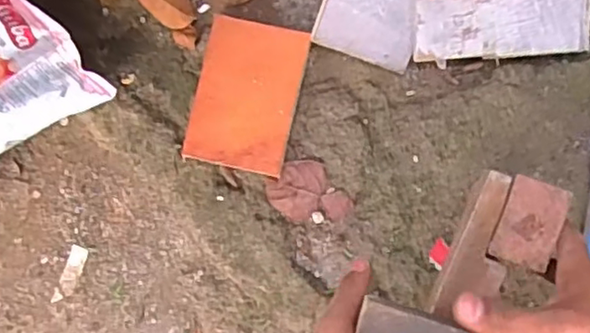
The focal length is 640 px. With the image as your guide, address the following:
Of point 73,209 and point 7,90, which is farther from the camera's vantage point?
point 73,209

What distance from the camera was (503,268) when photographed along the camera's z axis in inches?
17.79

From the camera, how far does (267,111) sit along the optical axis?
0.719 meters

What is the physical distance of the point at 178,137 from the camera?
744 millimetres

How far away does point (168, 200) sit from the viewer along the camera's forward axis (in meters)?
0.743

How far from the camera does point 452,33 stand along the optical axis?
0.676 metres

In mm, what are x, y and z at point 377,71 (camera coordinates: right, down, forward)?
(93, -107, 728)

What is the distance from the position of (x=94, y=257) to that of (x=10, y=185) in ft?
0.454

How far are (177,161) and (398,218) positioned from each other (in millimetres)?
259

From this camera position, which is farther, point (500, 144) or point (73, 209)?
point (73, 209)

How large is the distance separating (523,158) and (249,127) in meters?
0.298

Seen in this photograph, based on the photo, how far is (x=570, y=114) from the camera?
2.242 ft

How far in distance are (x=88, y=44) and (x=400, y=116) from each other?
0.381 metres

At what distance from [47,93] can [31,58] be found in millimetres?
48

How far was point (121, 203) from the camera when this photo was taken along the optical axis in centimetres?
76.2

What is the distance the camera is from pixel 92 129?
0.756 meters

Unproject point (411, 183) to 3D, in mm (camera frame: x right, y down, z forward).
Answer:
(128, 18, 705)

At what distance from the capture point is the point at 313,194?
72.1 centimetres

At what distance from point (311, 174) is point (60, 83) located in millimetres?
294

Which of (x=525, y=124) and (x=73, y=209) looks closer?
(x=525, y=124)

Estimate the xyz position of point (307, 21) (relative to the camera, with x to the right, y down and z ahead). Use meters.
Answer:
(0.015, -0.168, 0.743)
